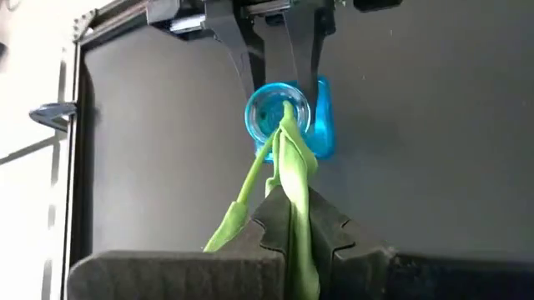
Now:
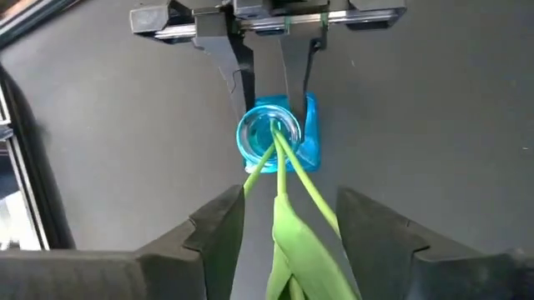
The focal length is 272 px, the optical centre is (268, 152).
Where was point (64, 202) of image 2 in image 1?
[96, 173]
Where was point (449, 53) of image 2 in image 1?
[453, 74]
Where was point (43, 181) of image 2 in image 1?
[85, 153]
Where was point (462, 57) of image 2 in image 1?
[467, 77]
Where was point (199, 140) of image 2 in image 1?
[216, 132]
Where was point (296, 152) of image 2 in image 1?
moved
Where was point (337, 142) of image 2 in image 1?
[337, 145]
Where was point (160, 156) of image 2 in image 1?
[181, 142]
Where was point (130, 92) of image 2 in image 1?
[170, 89]
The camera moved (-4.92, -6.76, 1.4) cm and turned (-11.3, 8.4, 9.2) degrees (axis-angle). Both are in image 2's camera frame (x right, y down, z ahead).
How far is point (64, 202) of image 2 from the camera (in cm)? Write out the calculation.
Same point in image 1: (96, 173)
Lens distortion: small
Without the rotation = (96, 173) rotated by (11.3, -8.4, -9.2) degrees = (37, 152)
Disparity in y = 152 - 202 = -50 px
Pixels from centre = 152 - 152 = 0 px
Depth = (focal length · move down - pixels from centre · move ahead) / disparity = (272 · (-6.76) - 0 · 1.4) / (-50) = (-1838.72 - 0) / (-50) = -1838.72 / (-50) = 36.8 cm
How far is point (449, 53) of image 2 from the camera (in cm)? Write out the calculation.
Same point in image 1: (453, 74)
Lens distortion: small
Without the rotation = (453, 74) rotated by (11.3, -8.4, -9.2) degrees = (394, -5)
Disparity in y = -5 - 53 = -58 px
Pixels from centre = -5 - 152 = -157 px
Depth = (focal length · move down - pixels from centre · move ahead) / disparity = (272 · (-6.76) - (-157) · 1.4) / (-58) = (-1838.72 - (-219.8)) / (-58) = -1618.92 / (-58) = 27.9 cm
